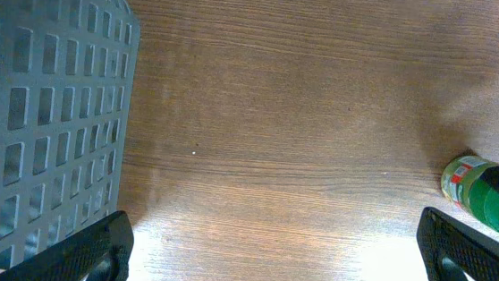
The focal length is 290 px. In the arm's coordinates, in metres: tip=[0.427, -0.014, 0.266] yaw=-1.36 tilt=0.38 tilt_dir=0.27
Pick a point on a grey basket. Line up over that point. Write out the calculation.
Grey basket: at (64, 23)
Where the gripper would land: (282, 133)
Error right in the image ≈ -0.162 m
Error up in the image ≈ 0.097 m
Image right, in the arm's axes = (cos(yaw), sin(yaw)) = (cos(-1.36), sin(-1.36)) = (0.209, -0.978)
Image up, in the arm's axes = (-sin(yaw), cos(yaw)) = (0.978, 0.209)
Move = error right × image right + error up × image up = -0.162 × (0.209, -0.978) + 0.097 × (0.978, 0.209) = (0.061, 0.179) m
New position = tip + move = (0.427, -0.014) + (0.061, 0.179) = (0.488, 0.165) m
Length of the move = √(0.061² + 0.179²) = 0.189 m
Already lined up (within 0.02 m)? 0.189 ≥ 0.02, so no
